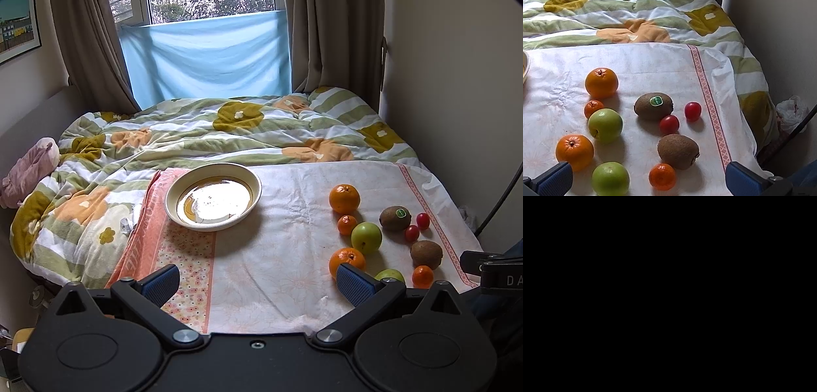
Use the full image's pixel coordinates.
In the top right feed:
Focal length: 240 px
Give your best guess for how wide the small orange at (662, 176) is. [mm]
39 mm
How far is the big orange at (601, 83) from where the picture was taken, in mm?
421 mm
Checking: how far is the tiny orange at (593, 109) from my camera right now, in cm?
40 cm
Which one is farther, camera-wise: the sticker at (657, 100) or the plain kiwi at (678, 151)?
the sticker
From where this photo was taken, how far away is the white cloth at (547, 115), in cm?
42 cm
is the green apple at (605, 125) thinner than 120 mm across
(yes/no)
yes
